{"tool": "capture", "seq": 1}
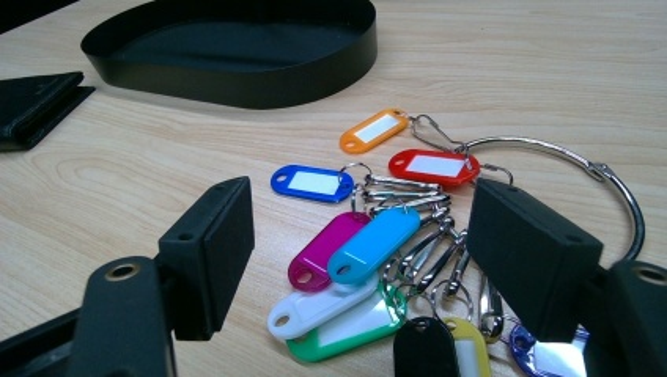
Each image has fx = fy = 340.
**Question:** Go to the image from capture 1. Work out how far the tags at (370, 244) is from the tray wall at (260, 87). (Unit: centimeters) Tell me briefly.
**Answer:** Just about 15 cm.

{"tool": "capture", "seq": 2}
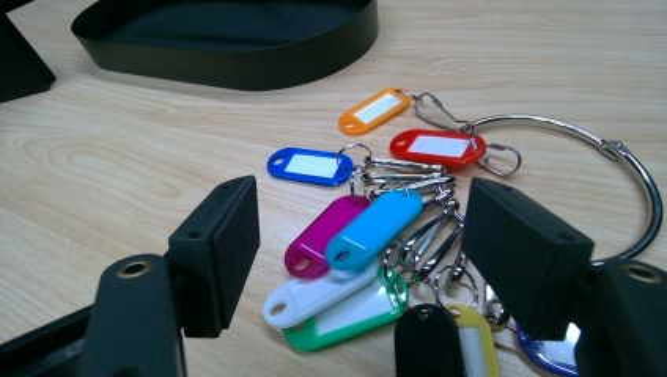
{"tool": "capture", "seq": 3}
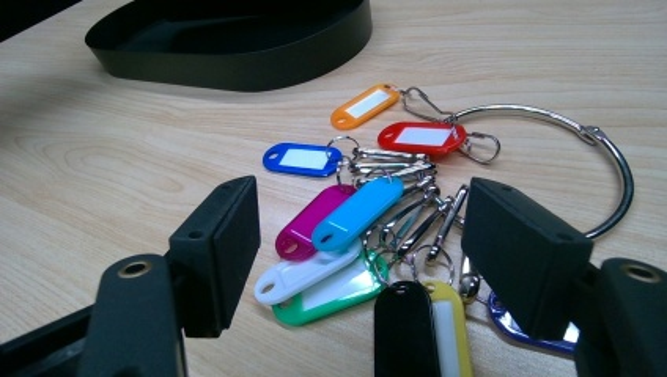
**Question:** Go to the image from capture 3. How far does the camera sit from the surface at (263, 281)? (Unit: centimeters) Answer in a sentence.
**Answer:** The depth is 14 cm.

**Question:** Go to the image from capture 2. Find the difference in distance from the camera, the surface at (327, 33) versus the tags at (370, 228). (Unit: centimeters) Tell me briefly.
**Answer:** About 8 cm further away.

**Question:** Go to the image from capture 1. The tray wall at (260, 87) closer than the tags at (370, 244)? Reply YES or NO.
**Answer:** NO

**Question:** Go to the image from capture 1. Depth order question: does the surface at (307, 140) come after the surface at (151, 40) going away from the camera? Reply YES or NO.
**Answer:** NO

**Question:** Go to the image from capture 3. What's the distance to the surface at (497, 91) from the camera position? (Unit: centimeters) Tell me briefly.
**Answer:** About 20 cm.

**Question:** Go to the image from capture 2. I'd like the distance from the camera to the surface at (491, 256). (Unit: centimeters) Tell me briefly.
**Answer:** Roughly 9 cm from the viewpoint.

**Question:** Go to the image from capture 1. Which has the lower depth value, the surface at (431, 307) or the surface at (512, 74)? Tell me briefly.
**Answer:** The surface at (431, 307), I think.

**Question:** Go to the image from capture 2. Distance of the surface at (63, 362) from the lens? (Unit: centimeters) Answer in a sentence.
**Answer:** The depth is 6 cm.

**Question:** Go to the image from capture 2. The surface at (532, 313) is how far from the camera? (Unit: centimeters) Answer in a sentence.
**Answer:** The surface at (532, 313) sits about 7 cm away.

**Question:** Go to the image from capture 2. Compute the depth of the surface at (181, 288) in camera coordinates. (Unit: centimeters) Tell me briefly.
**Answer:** Somewhere near 7 cm.

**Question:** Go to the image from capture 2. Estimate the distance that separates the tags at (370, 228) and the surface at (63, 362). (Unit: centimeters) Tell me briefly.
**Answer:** Somewhere around 10 cm.

